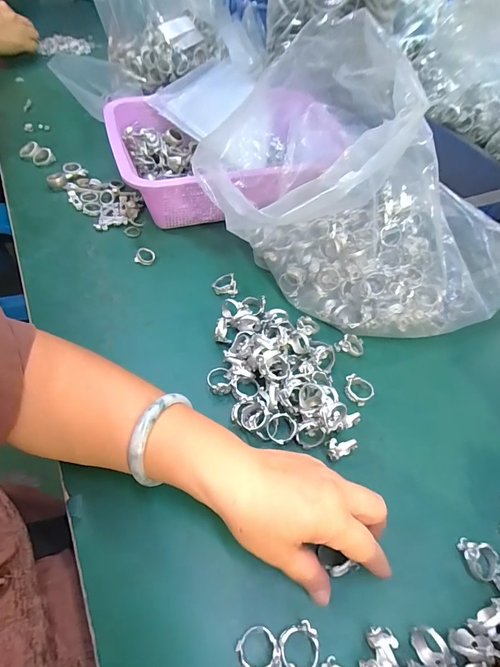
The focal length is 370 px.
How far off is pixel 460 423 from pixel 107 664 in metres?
0.342

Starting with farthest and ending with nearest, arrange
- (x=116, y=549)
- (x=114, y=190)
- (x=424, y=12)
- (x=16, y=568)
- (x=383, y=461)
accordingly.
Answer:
(x=424, y=12), (x=114, y=190), (x=383, y=461), (x=116, y=549), (x=16, y=568)

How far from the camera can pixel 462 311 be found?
424mm

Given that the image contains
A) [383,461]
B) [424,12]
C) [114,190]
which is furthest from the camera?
[424,12]

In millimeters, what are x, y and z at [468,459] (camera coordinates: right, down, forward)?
(194, 113, 326)

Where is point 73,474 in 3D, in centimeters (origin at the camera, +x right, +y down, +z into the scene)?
(-13.9, 11.2, 28.0)

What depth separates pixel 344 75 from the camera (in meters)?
0.392

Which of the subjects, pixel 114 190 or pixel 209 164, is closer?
pixel 209 164

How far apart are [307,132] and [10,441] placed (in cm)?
43.2

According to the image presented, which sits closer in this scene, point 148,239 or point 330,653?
point 330,653

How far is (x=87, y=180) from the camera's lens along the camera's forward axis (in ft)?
1.699

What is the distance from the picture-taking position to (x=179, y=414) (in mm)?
257

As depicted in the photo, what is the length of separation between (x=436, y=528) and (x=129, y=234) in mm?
448

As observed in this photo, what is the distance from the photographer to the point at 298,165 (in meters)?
0.438

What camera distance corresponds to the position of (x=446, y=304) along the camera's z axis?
415 millimetres

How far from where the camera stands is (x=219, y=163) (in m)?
0.425

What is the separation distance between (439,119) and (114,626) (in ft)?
2.410

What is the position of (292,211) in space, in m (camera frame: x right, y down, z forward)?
(0.034, -0.099, 0.314)

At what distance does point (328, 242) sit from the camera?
1.370ft

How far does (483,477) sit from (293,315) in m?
0.233

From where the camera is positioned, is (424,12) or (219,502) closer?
(219,502)

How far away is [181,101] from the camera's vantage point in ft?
1.711

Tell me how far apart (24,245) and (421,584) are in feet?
1.710
